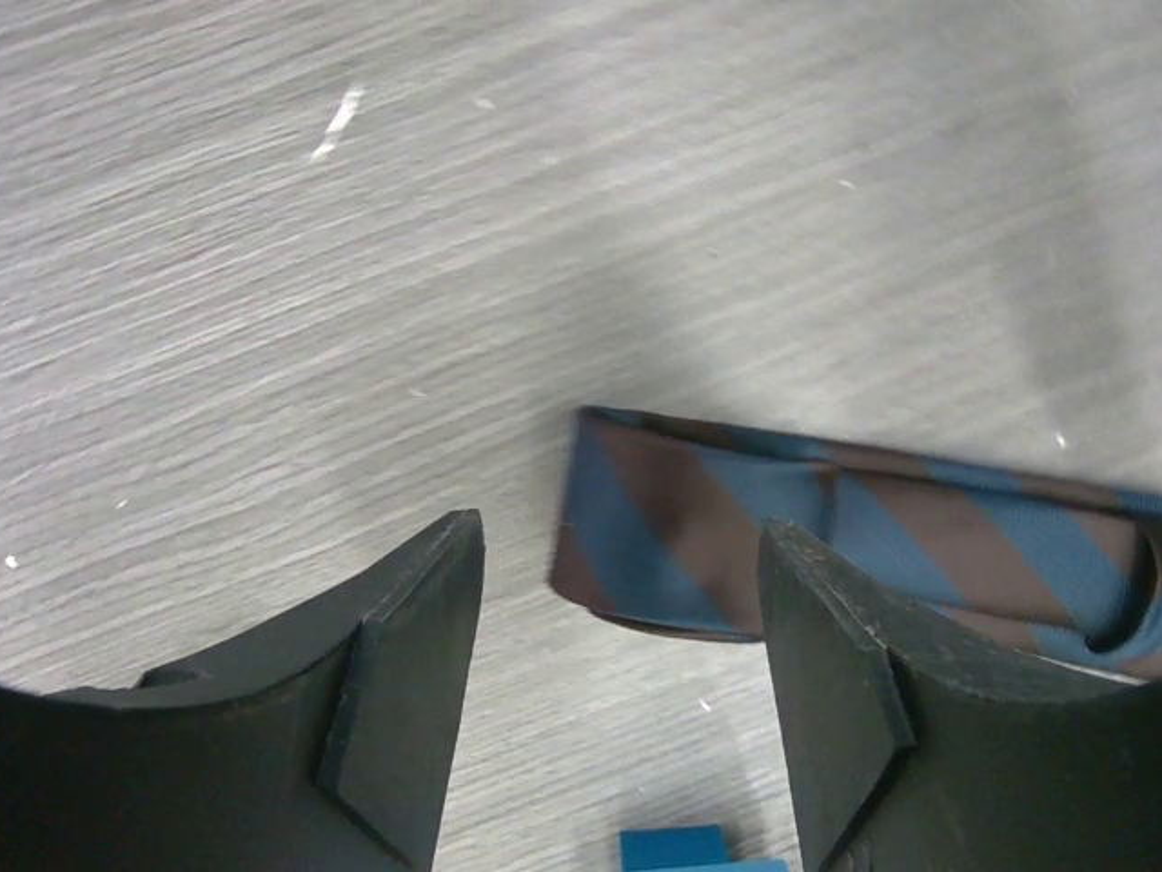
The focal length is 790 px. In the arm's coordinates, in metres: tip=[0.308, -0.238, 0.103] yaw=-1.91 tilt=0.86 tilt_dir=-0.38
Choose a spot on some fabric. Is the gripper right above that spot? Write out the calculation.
Fabric: at (1113, 580)
Spot straight below the gripper: (607, 507)
Error right in the image ≈ 0.147 m
Error up in the image ≈ -0.025 m
Image right, in the arm's axes = (cos(yaw), sin(yaw)) = (cos(-1.91), sin(-1.91)) = (-0.333, -0.943)
Image up, in the arm's axes = (-sin(yaw), cos(yaw)) = (0.943, -0.333)
Move = error right · image right + error up · image up = 0.147 · (-0.333, -0.943) + (-0.025) · (0.943, -0.333) = (-0.073, -0.130) m
Goal = tip + move = (0.308, -0.238) + (-0.073, -0.130) = (0.235, -0.368) m
Distance to move = √((-0.073)² + (-0.130)²) = 0.149 m
Lined up (within 0.02 m)? 0.149 ≥ 0.02, so no
